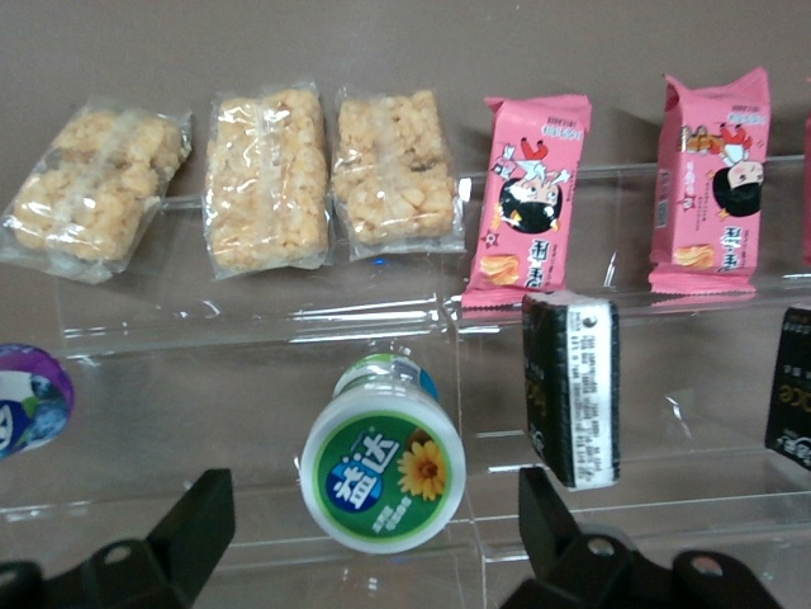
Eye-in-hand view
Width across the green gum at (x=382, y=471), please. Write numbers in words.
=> Five centimetres.
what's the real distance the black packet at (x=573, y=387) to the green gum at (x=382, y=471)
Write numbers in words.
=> Eight centimetres.
